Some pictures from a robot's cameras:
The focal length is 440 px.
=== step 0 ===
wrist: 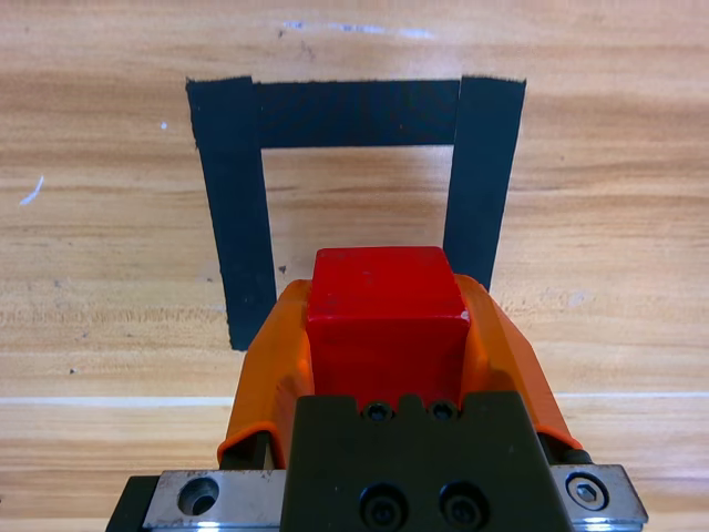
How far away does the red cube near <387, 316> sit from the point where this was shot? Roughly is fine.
About 0.11m.
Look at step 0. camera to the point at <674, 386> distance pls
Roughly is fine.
Somewhere near 0.19m.
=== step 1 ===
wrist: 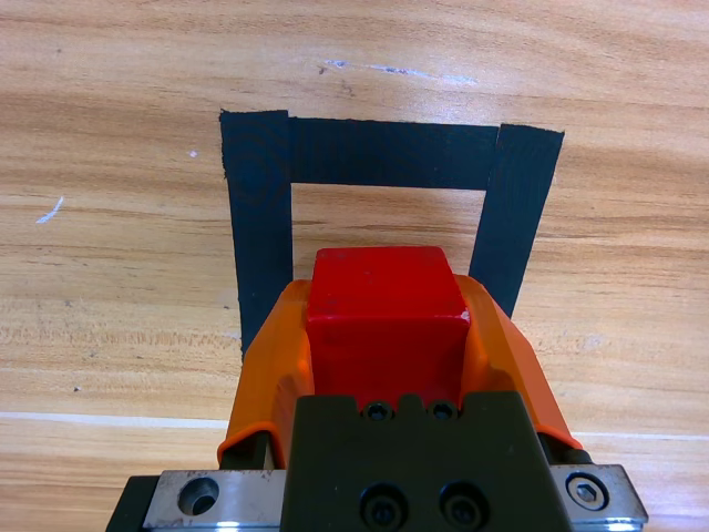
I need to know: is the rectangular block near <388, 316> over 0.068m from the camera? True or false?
true
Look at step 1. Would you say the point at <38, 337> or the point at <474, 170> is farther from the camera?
The more distant is the point at <38, 337>.
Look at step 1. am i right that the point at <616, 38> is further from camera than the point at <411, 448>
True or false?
true
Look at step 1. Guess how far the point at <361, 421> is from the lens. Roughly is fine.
0.08m from the camera.
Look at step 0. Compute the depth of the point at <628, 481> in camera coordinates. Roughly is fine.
Depth: 0.07m.
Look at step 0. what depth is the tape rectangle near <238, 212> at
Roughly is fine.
Roughly 0.15m from the viewpoint.
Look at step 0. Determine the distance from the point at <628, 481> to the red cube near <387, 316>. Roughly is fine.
~0.06m
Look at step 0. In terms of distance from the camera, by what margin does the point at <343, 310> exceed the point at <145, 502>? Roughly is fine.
The point at <343, 310> is 0.04m farther back.
